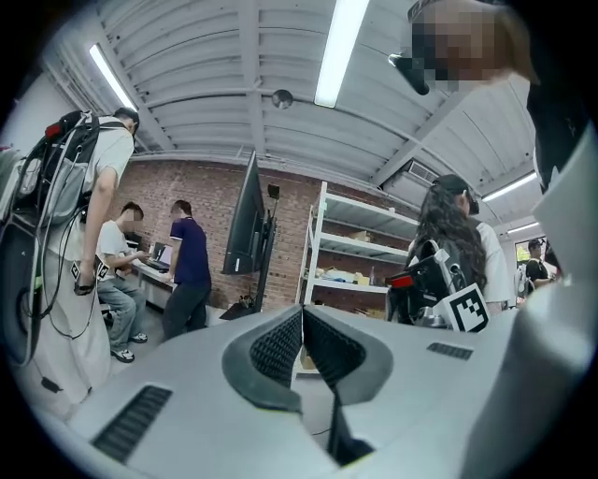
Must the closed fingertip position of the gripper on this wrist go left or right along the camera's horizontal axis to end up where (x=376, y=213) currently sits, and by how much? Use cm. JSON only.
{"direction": "right", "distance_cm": 87.0}

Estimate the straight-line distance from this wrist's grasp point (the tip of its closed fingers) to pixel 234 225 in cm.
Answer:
62.2

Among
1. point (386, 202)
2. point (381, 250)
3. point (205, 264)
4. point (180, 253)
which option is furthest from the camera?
point (386, 202)

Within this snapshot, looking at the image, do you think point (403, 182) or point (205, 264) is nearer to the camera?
point (205, 264)

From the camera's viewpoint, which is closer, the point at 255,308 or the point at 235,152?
the point at 255,308

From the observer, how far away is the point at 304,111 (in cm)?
140.3

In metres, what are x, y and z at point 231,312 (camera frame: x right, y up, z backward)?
(-0.590, -0.642, -1.062)

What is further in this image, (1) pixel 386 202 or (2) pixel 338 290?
(1) pixel 386 202

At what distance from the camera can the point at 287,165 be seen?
196.5cm

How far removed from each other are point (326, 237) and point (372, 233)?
1154 millimetres

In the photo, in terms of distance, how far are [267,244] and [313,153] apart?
1769mm

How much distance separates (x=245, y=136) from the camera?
6.138 ft

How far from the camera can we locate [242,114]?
1492mm

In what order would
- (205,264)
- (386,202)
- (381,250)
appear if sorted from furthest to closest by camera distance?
1. (386,202)
2. (381,250)
3. (205,264)

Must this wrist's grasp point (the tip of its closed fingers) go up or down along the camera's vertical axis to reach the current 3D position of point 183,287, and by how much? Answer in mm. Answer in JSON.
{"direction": "down", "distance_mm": 361}

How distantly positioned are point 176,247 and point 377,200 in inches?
111.08

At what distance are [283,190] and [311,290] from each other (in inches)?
58.88

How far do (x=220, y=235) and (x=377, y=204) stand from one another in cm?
252.4

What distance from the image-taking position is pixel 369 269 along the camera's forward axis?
1.934m

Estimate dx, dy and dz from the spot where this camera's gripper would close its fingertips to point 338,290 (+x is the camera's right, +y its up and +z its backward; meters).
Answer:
(0.524, -0.670, -1.709)

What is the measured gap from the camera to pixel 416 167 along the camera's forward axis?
4.996 ft

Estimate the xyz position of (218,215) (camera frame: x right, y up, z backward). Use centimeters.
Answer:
(-117.4, 31.6, -185.2)

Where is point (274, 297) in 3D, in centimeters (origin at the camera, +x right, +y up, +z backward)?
(-33.0, -78.3, -172.4)

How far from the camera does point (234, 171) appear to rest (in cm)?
201.4

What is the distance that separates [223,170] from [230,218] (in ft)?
2.822

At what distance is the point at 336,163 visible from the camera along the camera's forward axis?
7.182 ft

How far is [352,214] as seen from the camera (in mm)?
1689
